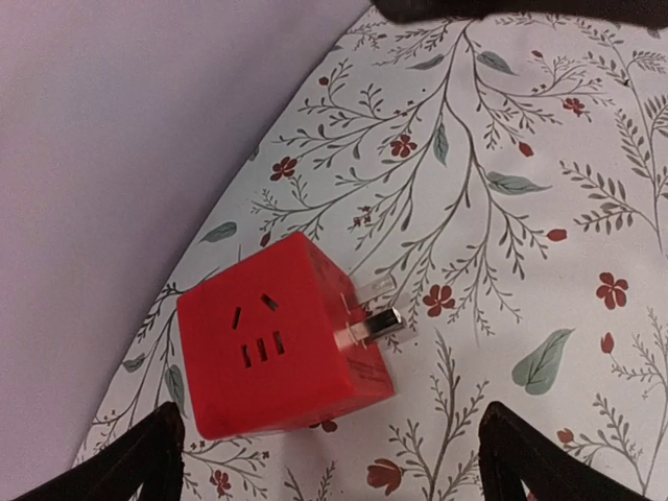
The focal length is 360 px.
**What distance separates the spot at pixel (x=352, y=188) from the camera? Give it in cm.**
Somewhere near 19.3 centimetres.

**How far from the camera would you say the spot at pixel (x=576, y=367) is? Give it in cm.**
11.6 centimetres.

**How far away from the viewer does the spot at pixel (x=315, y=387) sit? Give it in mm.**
I'd estimate 97 millimetres.

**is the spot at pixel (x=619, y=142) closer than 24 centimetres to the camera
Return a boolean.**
True

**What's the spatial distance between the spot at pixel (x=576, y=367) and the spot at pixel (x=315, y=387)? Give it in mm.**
My estimate is 107 millimetres.

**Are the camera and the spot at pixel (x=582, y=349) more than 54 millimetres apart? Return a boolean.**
True

